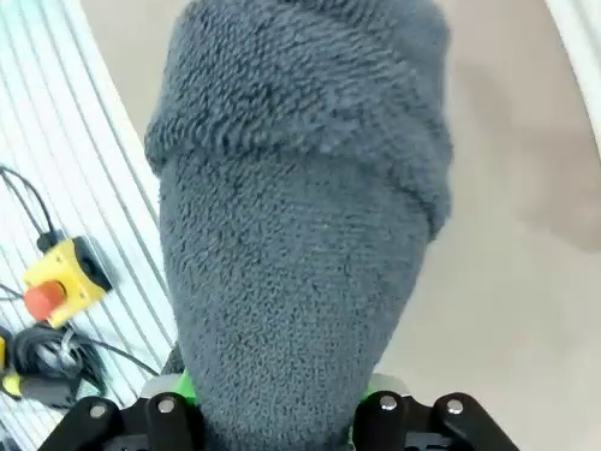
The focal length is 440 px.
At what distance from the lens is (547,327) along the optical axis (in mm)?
302

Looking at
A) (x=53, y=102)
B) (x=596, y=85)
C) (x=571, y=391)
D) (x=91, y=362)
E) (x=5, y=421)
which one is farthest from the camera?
(x=5, y=421)

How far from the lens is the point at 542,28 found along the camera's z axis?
0.258 m

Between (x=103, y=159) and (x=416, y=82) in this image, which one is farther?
(x=103, y=159)

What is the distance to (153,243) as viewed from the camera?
0.472m

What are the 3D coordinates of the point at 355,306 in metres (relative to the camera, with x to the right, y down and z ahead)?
(0.012, 0.018, 0.097)

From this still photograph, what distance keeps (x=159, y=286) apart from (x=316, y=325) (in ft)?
1.393

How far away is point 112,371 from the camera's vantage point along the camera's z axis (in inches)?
19.94

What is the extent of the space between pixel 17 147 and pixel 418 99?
1.746 ft

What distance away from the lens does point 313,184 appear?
0.091 m

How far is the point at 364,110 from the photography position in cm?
9.0

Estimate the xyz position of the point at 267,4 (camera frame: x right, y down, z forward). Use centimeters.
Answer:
(-0.7, -4.8, 8.7)

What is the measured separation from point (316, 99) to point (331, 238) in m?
0.029

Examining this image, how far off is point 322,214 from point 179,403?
0.197ft

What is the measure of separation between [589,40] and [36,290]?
0.532 metres

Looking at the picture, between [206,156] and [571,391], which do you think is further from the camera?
[571,391]

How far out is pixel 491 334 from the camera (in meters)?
0.307

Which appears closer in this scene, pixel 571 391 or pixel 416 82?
pixel 416 82

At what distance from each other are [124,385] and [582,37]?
1.992 feet

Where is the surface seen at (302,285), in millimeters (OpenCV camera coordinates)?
(0, 13, 93)

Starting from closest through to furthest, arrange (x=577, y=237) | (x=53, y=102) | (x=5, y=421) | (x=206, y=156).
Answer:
(x=206, y=156), (x=577, y=237), (x=53, y=102), (x=5, y=421)

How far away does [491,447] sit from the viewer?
8.9 cm

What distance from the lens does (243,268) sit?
94 mm
